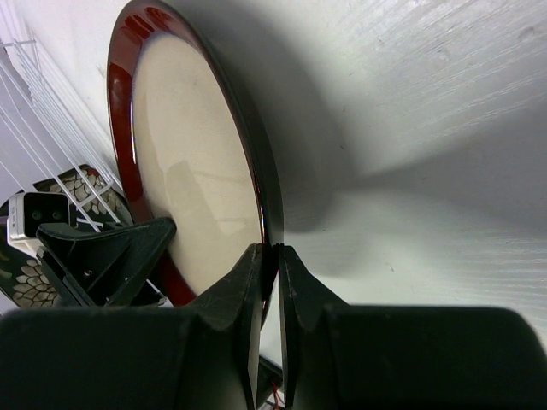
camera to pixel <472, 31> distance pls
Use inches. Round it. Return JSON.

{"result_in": 3}

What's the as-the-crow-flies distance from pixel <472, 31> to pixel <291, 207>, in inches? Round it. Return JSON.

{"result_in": 5}

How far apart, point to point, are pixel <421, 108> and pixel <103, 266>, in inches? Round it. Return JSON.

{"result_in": 9}

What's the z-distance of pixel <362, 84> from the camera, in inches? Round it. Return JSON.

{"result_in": 5}

